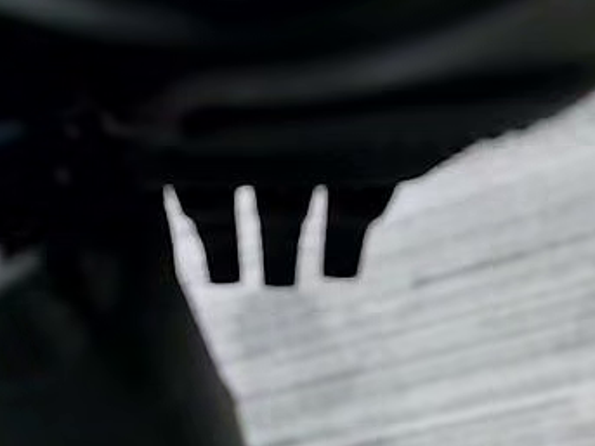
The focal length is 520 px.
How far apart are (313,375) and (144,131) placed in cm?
57.2

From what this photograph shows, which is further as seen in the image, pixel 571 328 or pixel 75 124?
pixel 571 328

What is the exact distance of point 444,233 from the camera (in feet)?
2.057

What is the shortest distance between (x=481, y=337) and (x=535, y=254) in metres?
0.112

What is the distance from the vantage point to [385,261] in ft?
2.057

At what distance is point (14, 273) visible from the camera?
68mm

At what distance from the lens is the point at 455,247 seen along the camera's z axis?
0.620 meters

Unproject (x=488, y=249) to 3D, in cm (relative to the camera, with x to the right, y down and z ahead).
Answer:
(21.8, 3.2, 61.5)

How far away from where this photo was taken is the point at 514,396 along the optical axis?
1.855 ft

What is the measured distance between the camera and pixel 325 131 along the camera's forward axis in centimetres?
6.6

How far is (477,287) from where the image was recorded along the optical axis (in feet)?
1.980

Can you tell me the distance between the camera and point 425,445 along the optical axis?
562mm

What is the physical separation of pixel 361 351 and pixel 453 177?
23.3 cm

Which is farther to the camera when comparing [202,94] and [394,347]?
[394,347]

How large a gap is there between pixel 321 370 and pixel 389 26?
57.9 centimetres

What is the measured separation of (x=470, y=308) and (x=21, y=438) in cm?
57.6

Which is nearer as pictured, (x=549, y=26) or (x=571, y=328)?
(x=549, y=26)

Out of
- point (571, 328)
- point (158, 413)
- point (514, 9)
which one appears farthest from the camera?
point (571, 328)

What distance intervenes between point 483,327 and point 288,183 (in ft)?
1.863

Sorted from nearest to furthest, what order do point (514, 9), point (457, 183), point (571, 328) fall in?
point (514, 9) → point (571, 328) → point (457, 183)

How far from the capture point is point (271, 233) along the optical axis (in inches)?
5.72

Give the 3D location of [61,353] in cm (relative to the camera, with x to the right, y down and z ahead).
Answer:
(-3.5, 1.9, 7.3)

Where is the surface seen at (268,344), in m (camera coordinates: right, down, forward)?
(-0.036, 0.149, 0.625)
